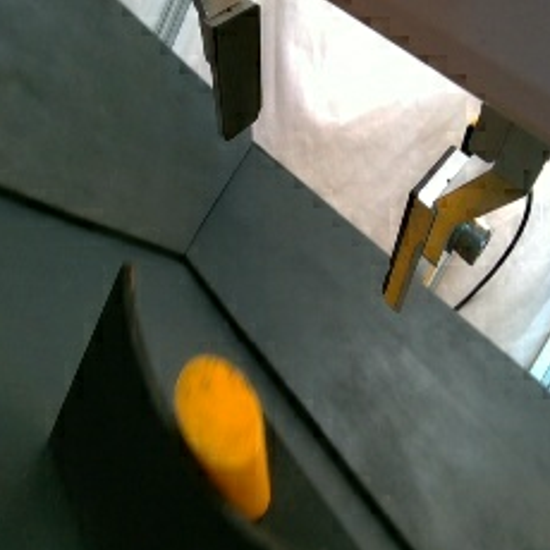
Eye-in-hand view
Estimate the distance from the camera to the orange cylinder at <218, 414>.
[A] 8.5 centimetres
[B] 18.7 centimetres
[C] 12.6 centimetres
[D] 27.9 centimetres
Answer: C
